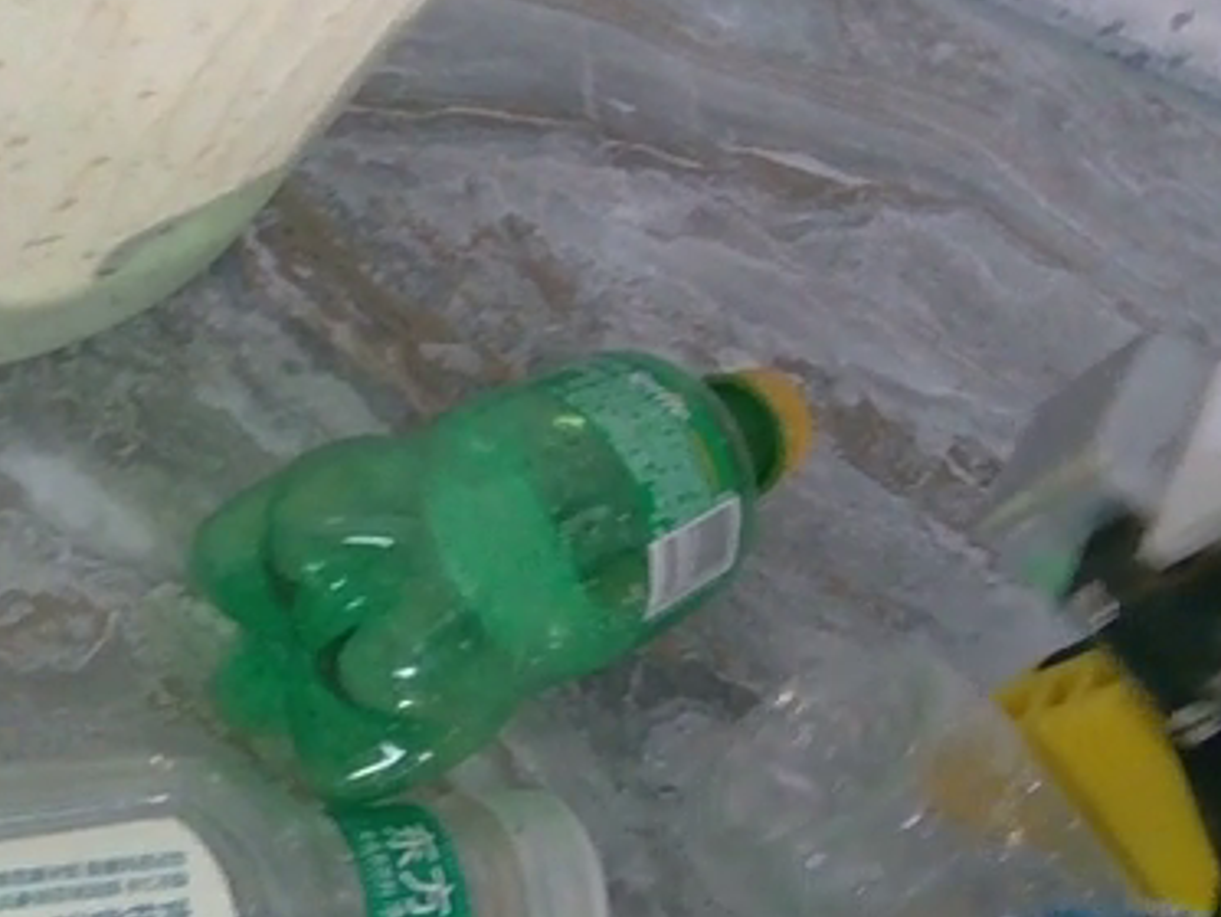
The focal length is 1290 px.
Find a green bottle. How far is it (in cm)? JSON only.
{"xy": [417, 581], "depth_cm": 21.4}
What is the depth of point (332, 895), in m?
0.197
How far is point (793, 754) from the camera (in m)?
0.317
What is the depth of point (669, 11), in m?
0.419
